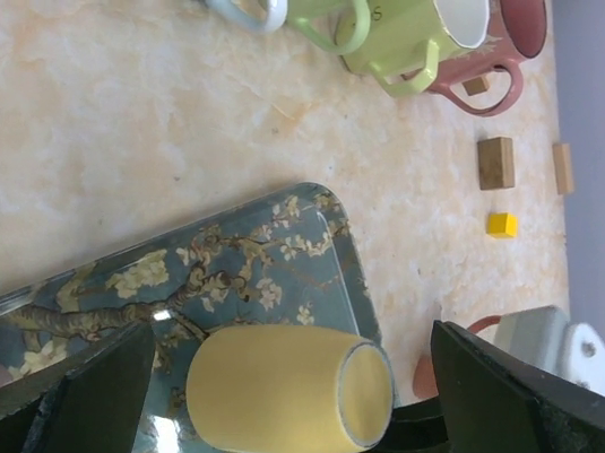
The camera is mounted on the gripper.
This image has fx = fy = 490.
[request] With the gripper not moving, is it right or left that the tray located at [257, 266] must go in the image to align with it?
Options: left | right
[reply] right
[request] Which way, right or left, must a person slide the yellow mug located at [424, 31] in this image to put it in line with the gripper?
Options: left | right
[reply] left
[request] The yellow mug stays where it is. Does the tray located at [257, 266] need to move up or down in the image to get there?
Options: up | down
[reply] up
[request] gripper goes 10 centimeters forward, fingertips past the yellow mug?
Options: Yes | No
[reply] No
